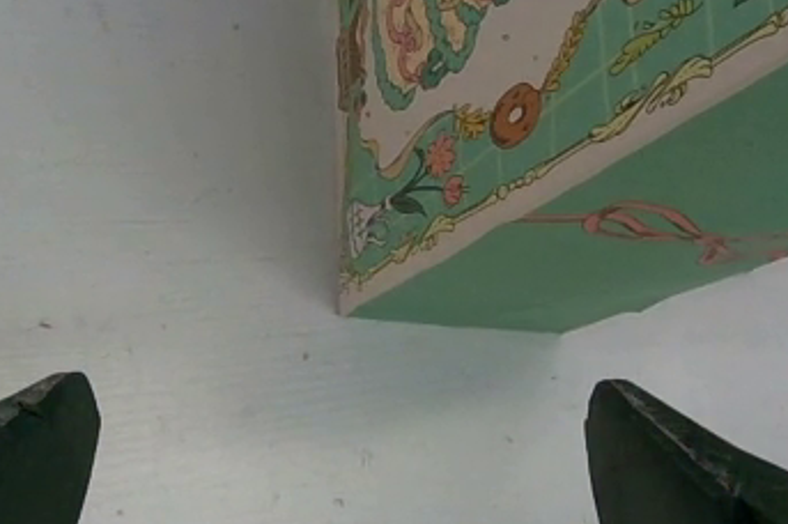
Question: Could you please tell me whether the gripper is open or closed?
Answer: The gripper is open.

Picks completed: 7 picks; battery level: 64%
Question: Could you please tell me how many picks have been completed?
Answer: 7 picks have been completed.

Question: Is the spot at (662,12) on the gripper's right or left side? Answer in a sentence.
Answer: Compared with the jaws, the spot at (662,12) is off to the right.

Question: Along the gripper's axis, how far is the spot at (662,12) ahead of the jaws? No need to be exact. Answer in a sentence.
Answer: In the pointing direction, the distance still to close between the jaws and the spot at (662,12) is 4 inches.

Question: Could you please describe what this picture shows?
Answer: A green box-like object decorated with flowers, a doughnut and a pink ribbon sits on a pale, speckled surface, with two dark gripper fingers at the lower edges.

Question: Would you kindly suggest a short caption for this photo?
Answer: Illustrated green box on a white surface

